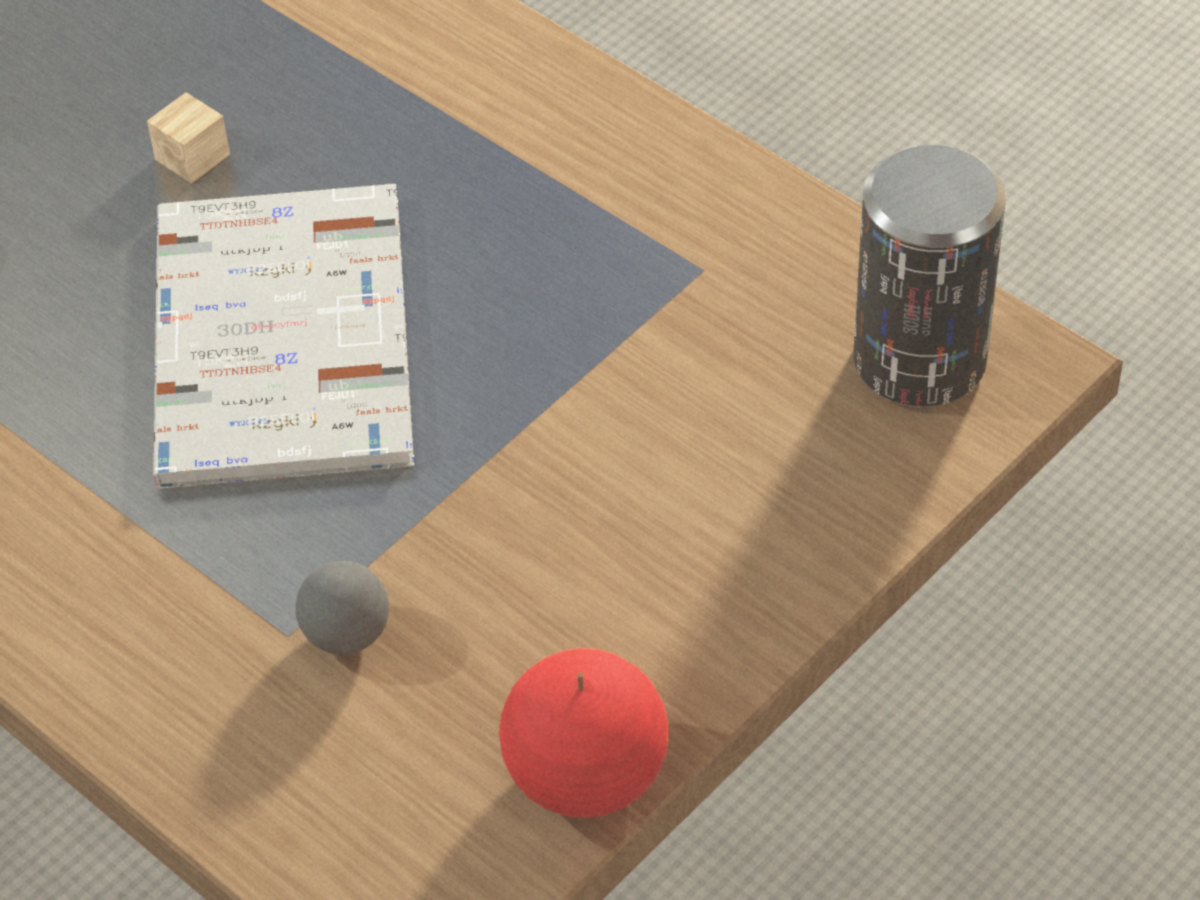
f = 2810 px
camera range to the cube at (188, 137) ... 1.5 m
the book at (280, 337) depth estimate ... 1.4 m
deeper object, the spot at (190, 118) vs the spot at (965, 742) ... the spot at (965, 742)
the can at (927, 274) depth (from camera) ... 1.3 m
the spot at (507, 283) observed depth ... 1.4 m
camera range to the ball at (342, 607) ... 1.3 m
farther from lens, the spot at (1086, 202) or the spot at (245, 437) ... the spot at (1086, 202)
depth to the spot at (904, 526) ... 1.3 m
